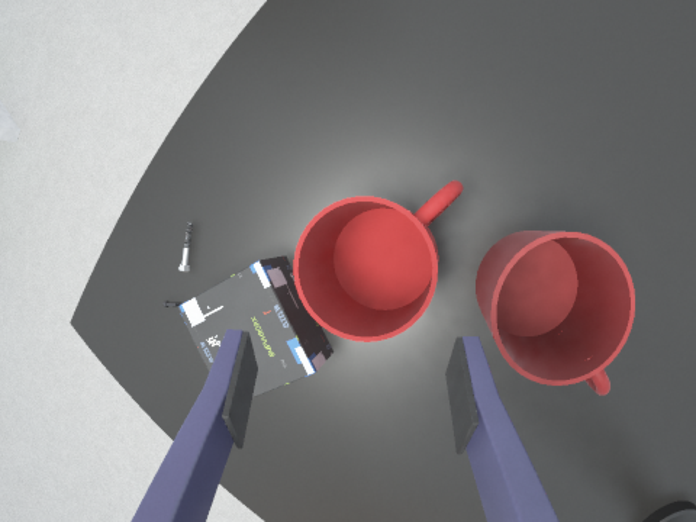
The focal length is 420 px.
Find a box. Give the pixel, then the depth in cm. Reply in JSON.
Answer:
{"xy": [267, 321], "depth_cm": 29.6}

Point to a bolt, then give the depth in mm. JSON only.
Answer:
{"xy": [186, 248], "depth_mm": 360}

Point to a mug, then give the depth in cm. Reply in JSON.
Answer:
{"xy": [370, 264], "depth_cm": 32.7}

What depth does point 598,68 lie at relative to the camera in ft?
0.91

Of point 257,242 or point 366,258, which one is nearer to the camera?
point 366,258

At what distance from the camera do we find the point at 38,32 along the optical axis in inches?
60.75

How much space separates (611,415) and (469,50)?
13.13 inches

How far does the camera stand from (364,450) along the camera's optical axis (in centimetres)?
34.5

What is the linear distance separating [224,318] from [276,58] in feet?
0.74

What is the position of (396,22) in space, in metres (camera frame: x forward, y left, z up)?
(0.310, -0.040, 0.201)

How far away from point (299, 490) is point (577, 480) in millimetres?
266

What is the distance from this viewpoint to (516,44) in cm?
29.0

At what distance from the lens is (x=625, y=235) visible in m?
0.28

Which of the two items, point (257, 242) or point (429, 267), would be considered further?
point (257, 242)

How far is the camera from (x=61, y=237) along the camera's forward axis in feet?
5.07

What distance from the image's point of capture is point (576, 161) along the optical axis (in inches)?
11.34

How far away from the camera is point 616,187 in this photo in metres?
0.28

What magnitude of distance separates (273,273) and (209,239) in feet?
0.31

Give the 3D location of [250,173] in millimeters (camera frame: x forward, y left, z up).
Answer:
(348, 85, 76)
